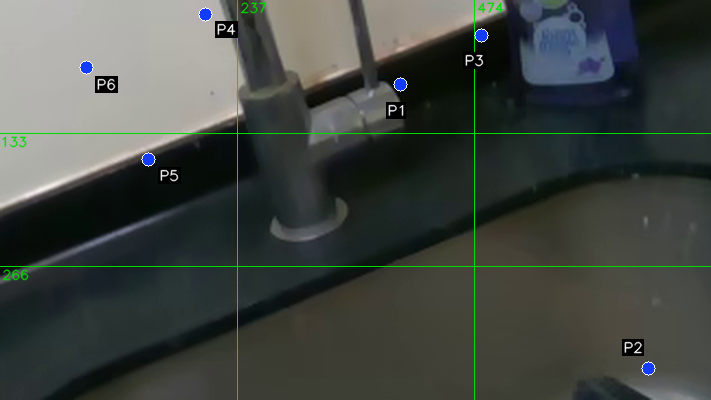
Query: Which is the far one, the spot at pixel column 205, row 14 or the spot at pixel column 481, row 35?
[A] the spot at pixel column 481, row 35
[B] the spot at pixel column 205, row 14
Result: A
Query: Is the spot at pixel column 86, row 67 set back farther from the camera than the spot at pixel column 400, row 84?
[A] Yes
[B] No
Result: B
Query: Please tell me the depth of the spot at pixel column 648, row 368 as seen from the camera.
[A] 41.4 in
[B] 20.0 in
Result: B
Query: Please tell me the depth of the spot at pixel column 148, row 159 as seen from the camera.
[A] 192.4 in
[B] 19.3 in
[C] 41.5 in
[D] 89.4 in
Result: B
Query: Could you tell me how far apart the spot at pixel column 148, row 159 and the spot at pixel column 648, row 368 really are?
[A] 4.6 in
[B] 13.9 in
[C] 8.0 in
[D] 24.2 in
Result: B
